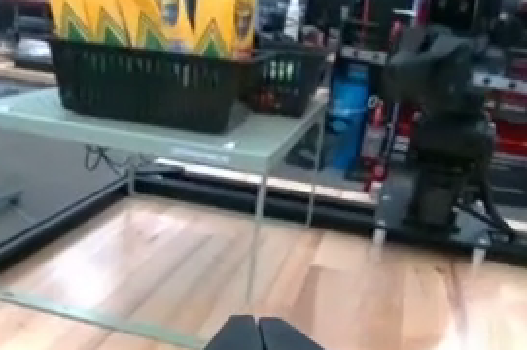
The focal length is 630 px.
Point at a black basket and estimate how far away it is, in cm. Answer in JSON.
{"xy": [172, 90], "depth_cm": 44.3}
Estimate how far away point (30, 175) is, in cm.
335.8
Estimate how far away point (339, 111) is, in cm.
351.3
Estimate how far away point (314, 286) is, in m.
0.590
